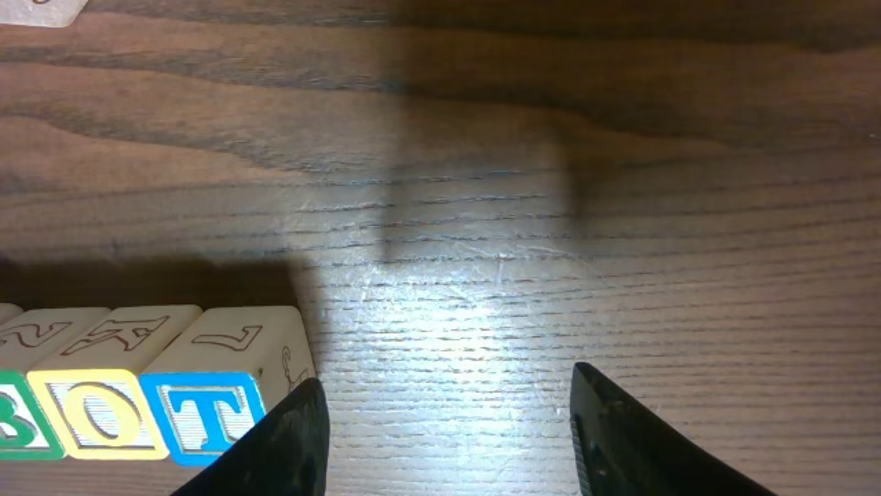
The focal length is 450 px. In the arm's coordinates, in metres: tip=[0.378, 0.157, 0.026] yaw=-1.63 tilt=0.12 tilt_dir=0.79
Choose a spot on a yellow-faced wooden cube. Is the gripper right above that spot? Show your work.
Yellow-faced wooden cube: pixel (84, 379)
Spot straight below the gripper: (448, 325)
Offset right in the image ≈ -0.087 m
Offset up in the image ≈ -0.003 m
Image right, in the arm's axes = (cos(yaw), sin(yaw)) = (cos(-1.63), sin(-1.63)) = (-0.059, -0.998)
Image up, in the arm's axes = (-sin(yaw), cos(yaw)) = (0.998, -0.059)
Move = offset right × image right + offset up × image up = -0.087 × (-0.059, -0.998) + (-0.003) × (0.998, -0.059) = (0.002, 0.087) m
New position = tip + move = (0.378, 0.157) + (0.002, 0.087) = (0.380, 0.244) m
Distance to move = √(0.002² + 0.087²) = 0.087 m
Lined up (within 0.02 m)? 0.087 ≥ 0.02, so no
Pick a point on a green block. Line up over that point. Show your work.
Green block: pixel (29, 440)
Spot straight below the gripper: (448, 325)
Offset right in the image ≈ -0.110 m
Offset up in the image ≈ -0.025 m
Image right, in the arm's axes = (cos(yaw), sin(yaw)) = (cos(-1.63), sin(-1.63)) = (-0.059, -0.998)
Image up, in the arm's axes = (-sin(yaw), cos(yaw)) = (0.998, -0.059)
Move = offset right × image right + offset up × image up = -0.110 × (-0.059, -0.998) + (-0.025) × (0.998, -0.059) = (-0.018, 0.111) m
New position = tip + move = (0.378, 0.157) + (-0.018, 0.111) = (0.360, 0.268) m
Distance to move = √((-0.018)² + 0.111²) = 0.112 m
Already lined up (within 0.02 m)? 0.112 ≥ 0.02, so no
